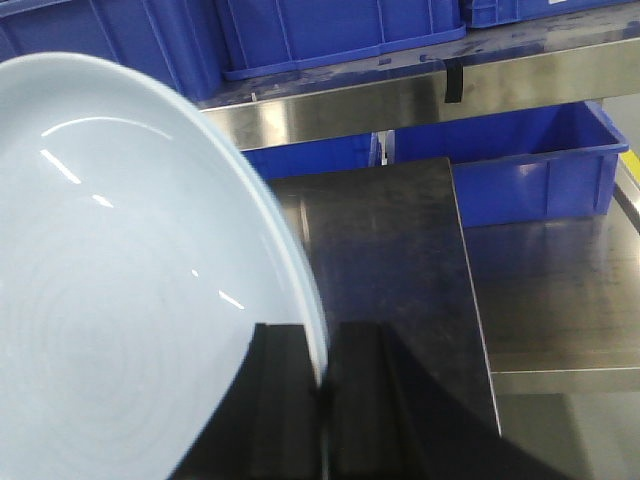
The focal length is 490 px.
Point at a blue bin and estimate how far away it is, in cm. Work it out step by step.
Pixel: (274, 35)
Opposite edges: (227, 40), (449, 40)
Size in pixels = 449 - 227 = 222 px
Real size ~ 31.2 cm
Depth = focal length * real size / size in pixels = 490 * 31.2 / 222 = 68.9 cm
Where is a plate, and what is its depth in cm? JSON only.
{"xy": [147, 247], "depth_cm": 16.8}
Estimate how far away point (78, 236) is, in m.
0.177
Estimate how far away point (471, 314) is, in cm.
37.7
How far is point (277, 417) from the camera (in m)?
0.083
